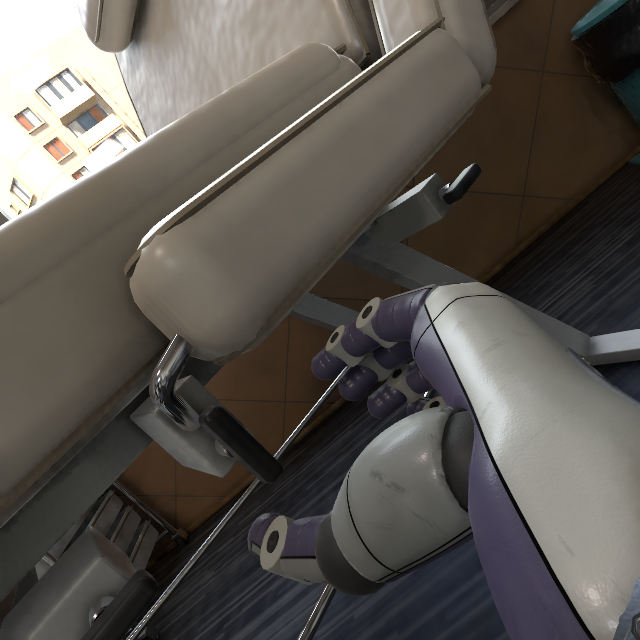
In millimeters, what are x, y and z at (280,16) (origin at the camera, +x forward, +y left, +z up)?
(472, 42, 325)

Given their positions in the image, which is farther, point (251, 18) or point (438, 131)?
point (251, 18)

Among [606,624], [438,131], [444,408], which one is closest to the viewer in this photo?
[606,624]

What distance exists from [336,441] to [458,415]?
1.169m

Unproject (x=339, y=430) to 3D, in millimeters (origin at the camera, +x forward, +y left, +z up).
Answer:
(1263, -56, -317)

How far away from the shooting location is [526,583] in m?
0.068

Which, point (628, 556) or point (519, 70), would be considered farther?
point (519, 70)

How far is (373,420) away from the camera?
116.9 cm

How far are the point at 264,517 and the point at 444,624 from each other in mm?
583

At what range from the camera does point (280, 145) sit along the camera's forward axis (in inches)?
9.30

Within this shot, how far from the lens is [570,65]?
1.224 m

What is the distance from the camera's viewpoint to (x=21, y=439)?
0.215 metres

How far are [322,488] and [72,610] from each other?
0.917 m

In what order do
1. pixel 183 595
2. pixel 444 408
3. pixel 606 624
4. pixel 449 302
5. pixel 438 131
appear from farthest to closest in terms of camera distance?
1. pixel 183 595
2. pixel 438 131
3. pixel 449 302
4. pixel 444 408
5. pixel 606 624

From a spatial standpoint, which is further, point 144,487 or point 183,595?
point 144,487

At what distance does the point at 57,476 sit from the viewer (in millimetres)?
289

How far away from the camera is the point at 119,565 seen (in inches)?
9.68

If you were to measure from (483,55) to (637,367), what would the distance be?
0.588m

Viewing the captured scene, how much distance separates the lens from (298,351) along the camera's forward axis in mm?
1339

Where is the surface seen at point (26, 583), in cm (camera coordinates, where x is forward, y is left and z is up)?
(57.9, 38.5, -34.6)

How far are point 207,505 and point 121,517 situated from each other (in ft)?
0.838

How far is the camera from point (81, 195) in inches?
10.01

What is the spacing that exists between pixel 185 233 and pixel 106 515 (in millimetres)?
1316
